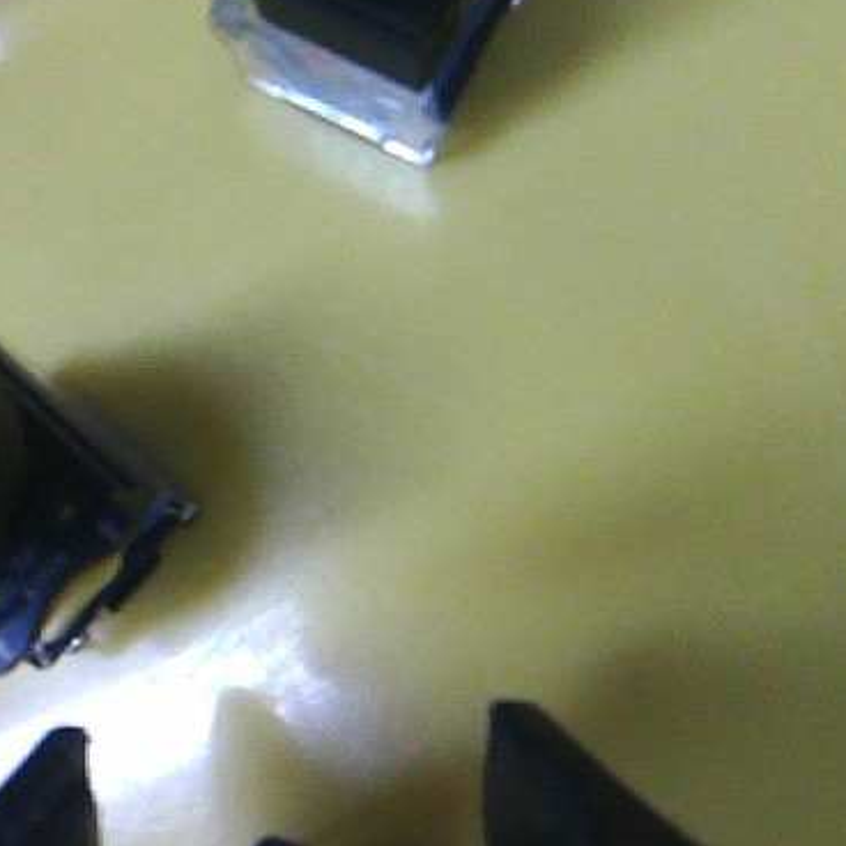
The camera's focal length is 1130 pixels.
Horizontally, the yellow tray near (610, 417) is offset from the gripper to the right.
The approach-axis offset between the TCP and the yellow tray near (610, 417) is 2.3 in.
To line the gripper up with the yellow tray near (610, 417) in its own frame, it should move 1.7 in right and 1.0 in up.
